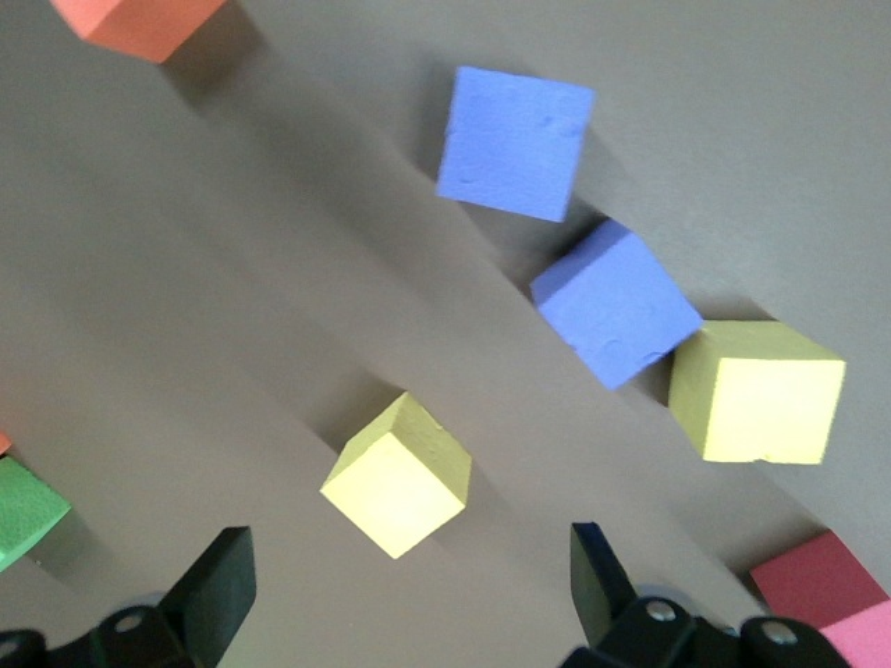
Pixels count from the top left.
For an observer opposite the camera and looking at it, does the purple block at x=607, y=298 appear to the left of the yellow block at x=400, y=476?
yes
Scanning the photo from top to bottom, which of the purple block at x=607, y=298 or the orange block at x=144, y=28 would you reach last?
the purple block
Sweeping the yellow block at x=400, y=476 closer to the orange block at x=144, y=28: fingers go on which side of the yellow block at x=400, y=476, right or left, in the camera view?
right
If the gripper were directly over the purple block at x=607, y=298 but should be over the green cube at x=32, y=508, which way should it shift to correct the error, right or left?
left
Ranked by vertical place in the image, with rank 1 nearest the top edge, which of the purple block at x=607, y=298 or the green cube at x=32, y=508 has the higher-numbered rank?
the green cube
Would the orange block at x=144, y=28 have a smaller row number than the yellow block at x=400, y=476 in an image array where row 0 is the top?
yes
